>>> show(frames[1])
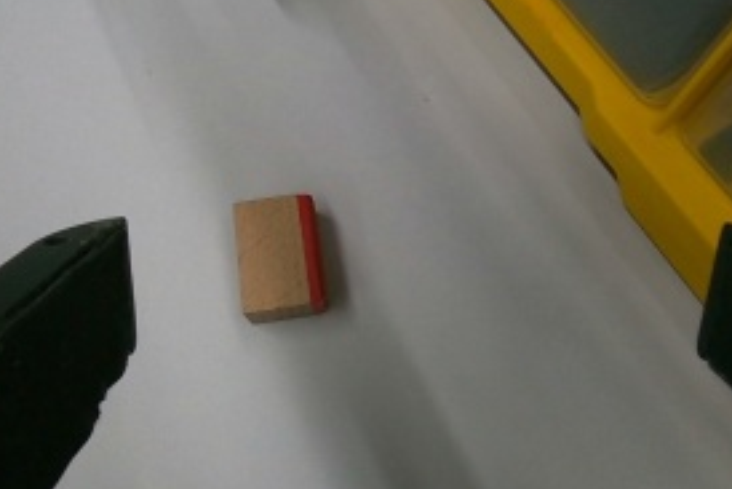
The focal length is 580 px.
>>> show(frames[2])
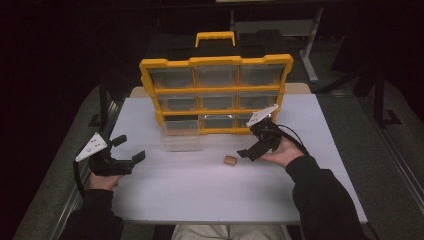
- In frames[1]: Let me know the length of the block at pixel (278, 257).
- Taking its longest dimension, the block at pixel (278, 257) measures about 4 cm.
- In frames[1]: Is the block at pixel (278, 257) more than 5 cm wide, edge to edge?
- No.
